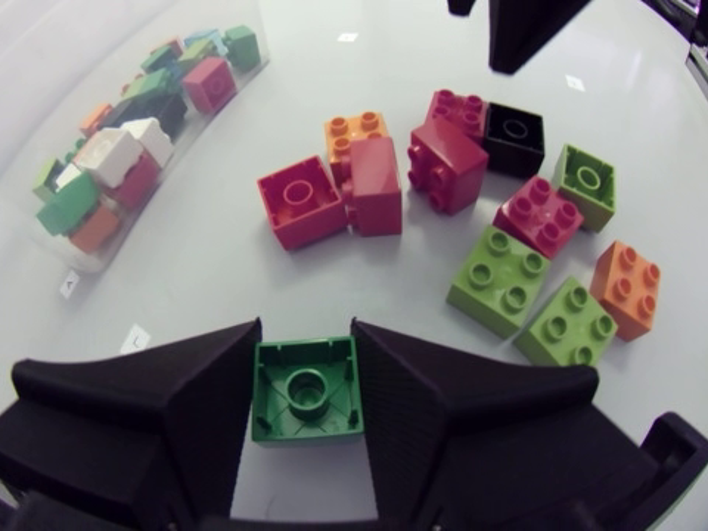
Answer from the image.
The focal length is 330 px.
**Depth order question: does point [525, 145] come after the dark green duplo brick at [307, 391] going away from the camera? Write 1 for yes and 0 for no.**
1

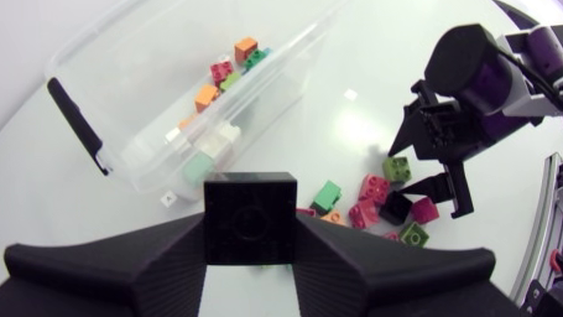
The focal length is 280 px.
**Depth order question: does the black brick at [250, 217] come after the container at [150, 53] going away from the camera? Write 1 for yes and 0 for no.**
0

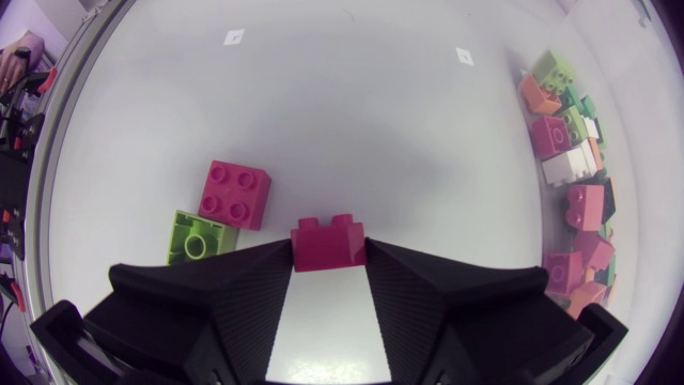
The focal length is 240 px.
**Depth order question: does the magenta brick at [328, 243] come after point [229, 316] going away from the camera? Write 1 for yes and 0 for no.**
1

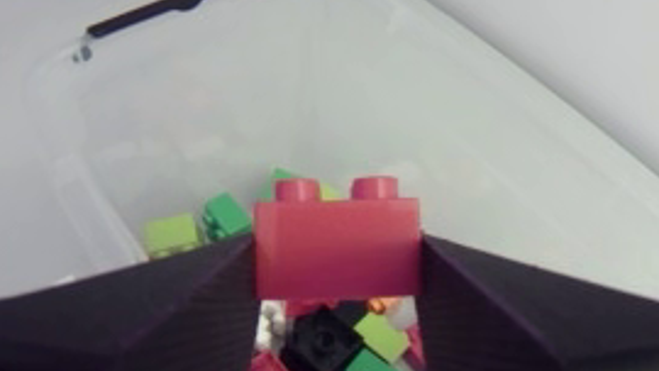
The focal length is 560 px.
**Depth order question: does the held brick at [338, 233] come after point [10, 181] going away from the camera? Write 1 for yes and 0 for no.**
0

